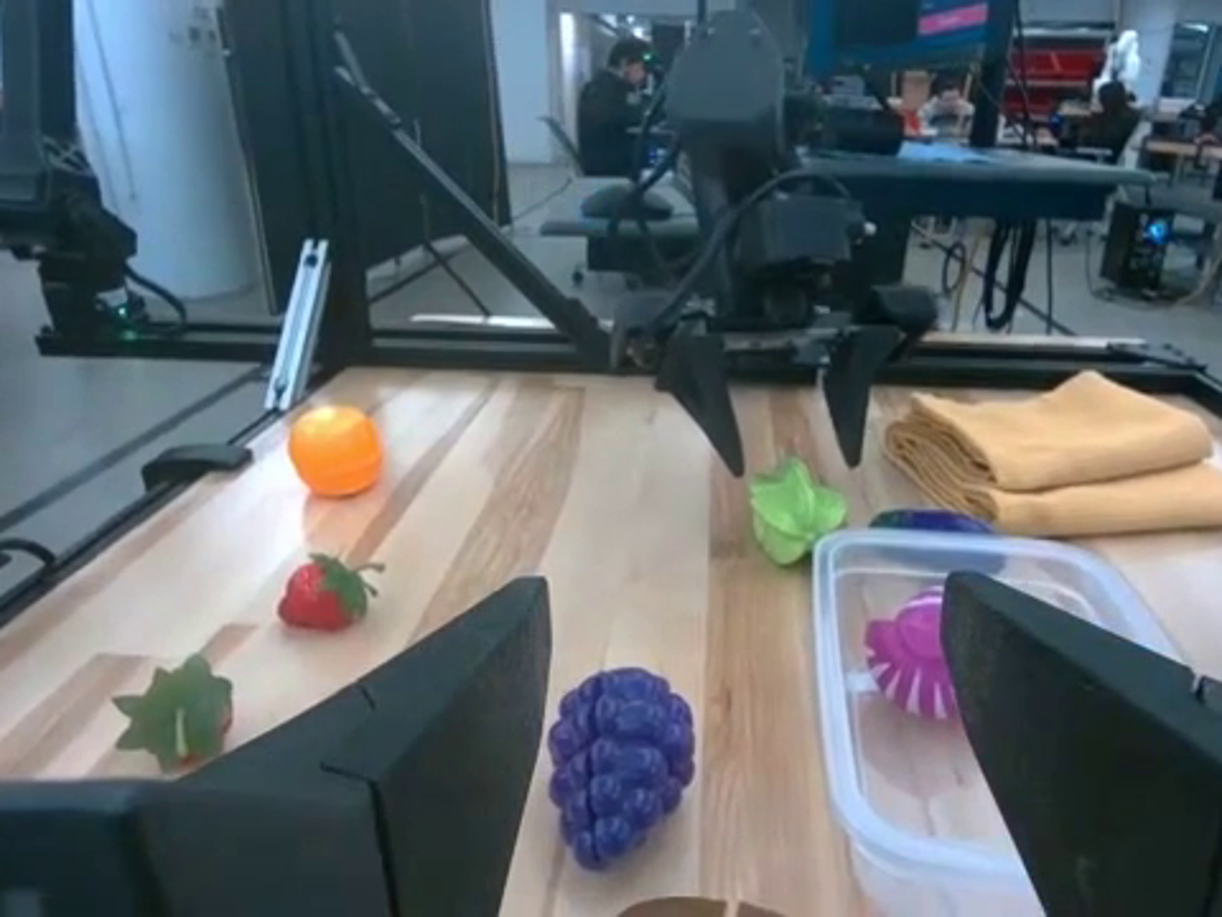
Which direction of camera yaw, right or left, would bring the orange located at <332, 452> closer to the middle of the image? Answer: left
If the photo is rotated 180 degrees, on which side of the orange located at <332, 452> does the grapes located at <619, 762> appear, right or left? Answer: left
